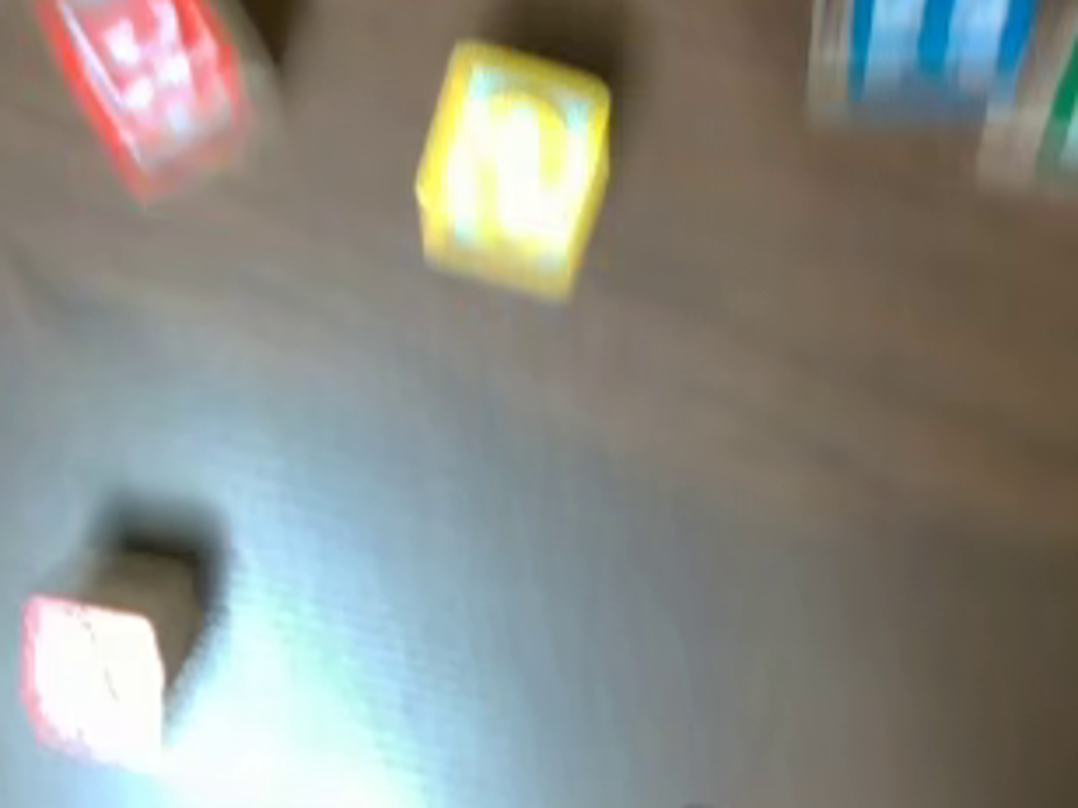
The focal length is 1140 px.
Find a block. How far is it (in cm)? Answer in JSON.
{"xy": [512, 176], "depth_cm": 20.7}
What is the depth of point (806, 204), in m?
0.23
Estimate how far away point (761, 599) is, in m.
0.26
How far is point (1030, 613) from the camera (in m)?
0.26
